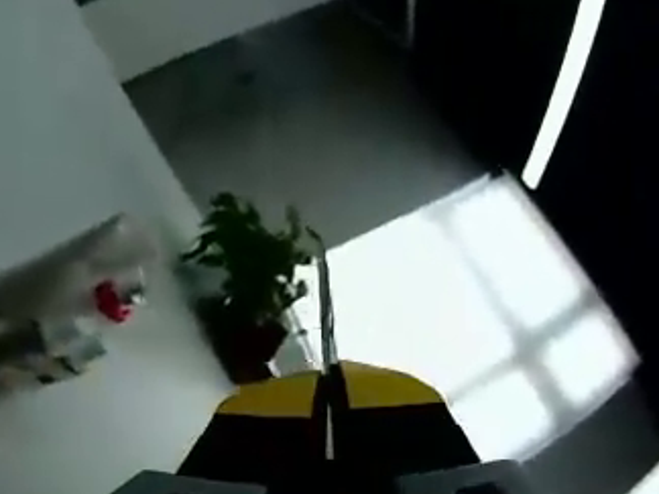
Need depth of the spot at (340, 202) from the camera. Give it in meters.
2.91 meters or so.
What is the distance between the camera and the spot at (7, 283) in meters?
About 0.27 meters.
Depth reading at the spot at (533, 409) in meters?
Maybe 2.23 meters.
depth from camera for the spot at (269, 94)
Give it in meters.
I'd say 3.33 meters.
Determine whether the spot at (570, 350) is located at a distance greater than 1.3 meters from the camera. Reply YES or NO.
YES.
